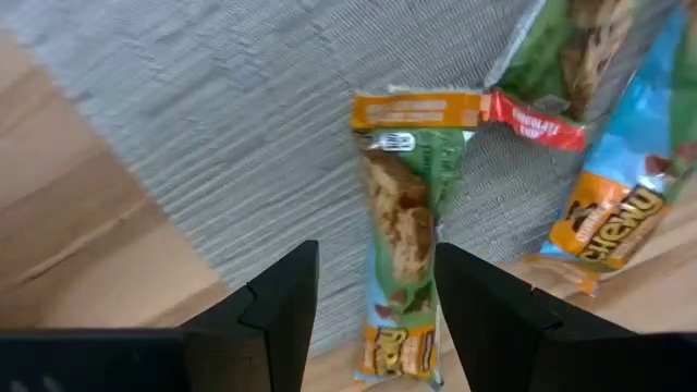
Q: lateral offset of the green bar at (405, 233) from the end effector's fingertips. Measure in mm. No need to be exact. Spell it out.
Answer:
right: nine millimetres
